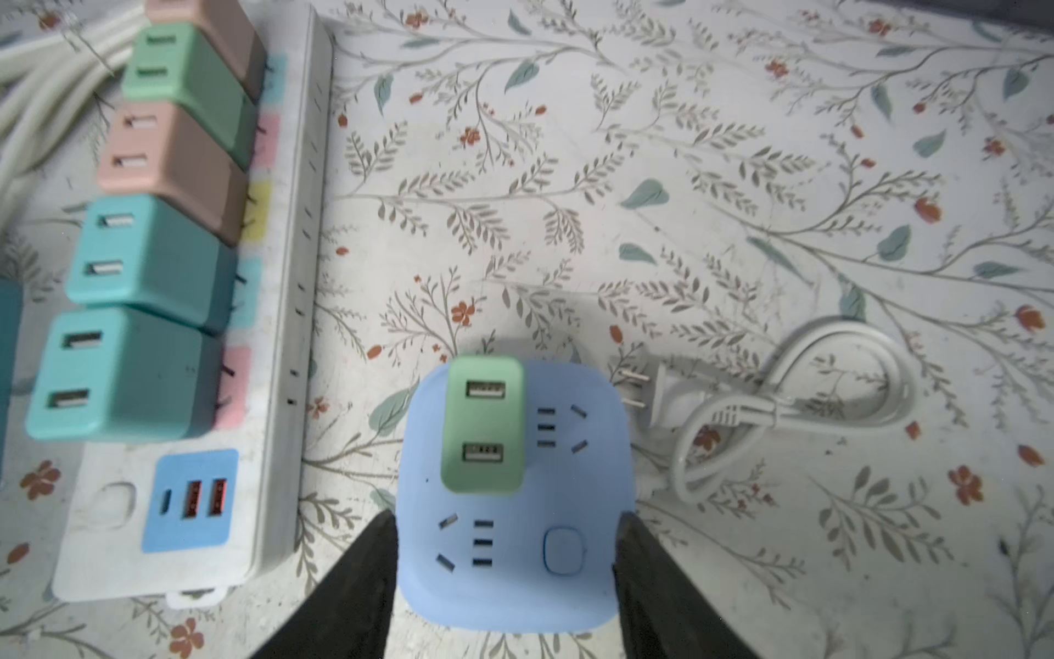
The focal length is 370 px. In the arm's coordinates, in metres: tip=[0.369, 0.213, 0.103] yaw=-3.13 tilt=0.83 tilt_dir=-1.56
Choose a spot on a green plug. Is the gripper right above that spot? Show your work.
Green plug: pixel (483, 422)
Spot straight below the gripper: (502, 509)
Gap right in the image ≈ -0.007 m
Gap up in the image ≈ 0.027 m
Image right, in the arm's axes = (cos(yaw), sin(yaw)) = (cos(-3.13), sin(-3.13)) = (-1.000, -0.012)
Image up, in the arm's axes = (-sin(yaw), cos(yaw)) = (0.012, -1.000)
Move = gap right · image right + gap up · image up = -0.007 · (-1.000, -0.012) + 0.027 · (0.012, -1.000) = (0.007, -0.027) m
Target = tip + move = (0.369, 0.213) + (0.007, -0.027) = (0.376, 0.186) m
Distance to move = √(0.007² + (-0.027)²) = 0.028 m
Lined up (within 0.02 m)? 0.028 ≥ 0.02, so no
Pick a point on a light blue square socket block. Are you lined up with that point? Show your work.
Light blue square socket block: pixel (514, 570)
Spot straight below the gripper: (502, 509)
Gap right in the image ≈ 0.004 m
Gap up in the image ≈ -0.020 m
Image right, in the arm's axes = (cos(yaw), sin(yaw)) = (cos(-3.13), sin(-3.13)) = (-1.000, -0.012)
Image up, in the arm's axes = (-sin(yaw), cos(yaw)) = (0.012, -1.000)
Move = gap right · image right + gap up · image up = 0.004 · (-1.000, -0.012) + (-0.020) · (0.012, -1.000) = (-0.004, 0.020) m
Target = tip + move = (0.369, 0.213) + (-0.004, 0.020) = (0.365, 0.233) m
Distance to move = √((-0.004)² + 0.020²) = 0.02040 m
Lined up (within 0.02 m)? 0.02040 ≥ 0.02, so no
